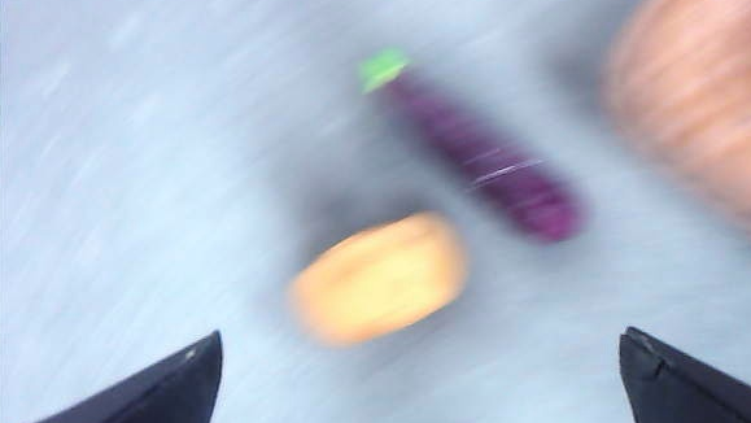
Would packing the dark purple vegetable seen at column 505, row 174 away shrink the tally of items right of the gripper in the camera's view?
yes

Is the dark purple vegetable seen at column 505, row 174 lost if only the left half of the frame is kept?
yes

